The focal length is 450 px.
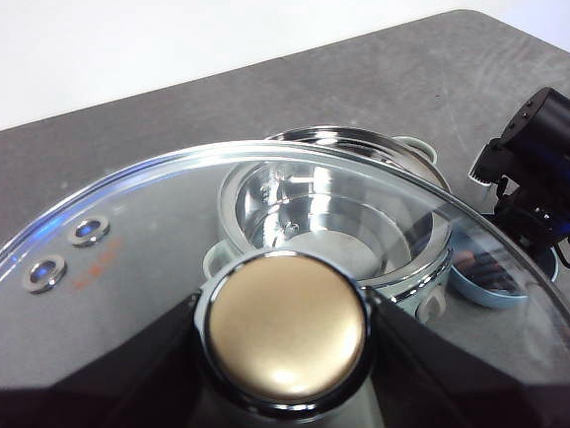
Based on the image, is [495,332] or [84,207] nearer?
[84,207]

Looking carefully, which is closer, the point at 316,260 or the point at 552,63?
the point at 316,260

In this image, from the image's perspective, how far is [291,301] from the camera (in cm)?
10.7

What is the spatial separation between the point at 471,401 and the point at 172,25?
85.8 cm

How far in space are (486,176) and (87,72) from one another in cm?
67.4

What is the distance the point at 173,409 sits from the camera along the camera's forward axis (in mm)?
99

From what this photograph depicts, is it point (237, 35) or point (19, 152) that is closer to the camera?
point (19, 152)

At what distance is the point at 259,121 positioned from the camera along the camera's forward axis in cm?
78.4

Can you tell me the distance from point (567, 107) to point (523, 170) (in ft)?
0.223

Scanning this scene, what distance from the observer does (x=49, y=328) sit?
16.0 cm

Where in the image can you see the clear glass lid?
(139, 260)

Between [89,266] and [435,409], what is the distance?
0.138 m

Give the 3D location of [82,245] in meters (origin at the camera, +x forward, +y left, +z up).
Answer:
(0.174, 0.078, -0.012)

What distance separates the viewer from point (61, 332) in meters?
0.161

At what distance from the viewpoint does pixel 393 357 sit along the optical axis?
100 mm

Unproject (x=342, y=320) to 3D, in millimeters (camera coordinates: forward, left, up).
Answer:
(104, -13, -25)

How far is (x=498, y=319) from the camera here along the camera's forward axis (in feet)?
1.480

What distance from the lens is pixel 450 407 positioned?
0.076m
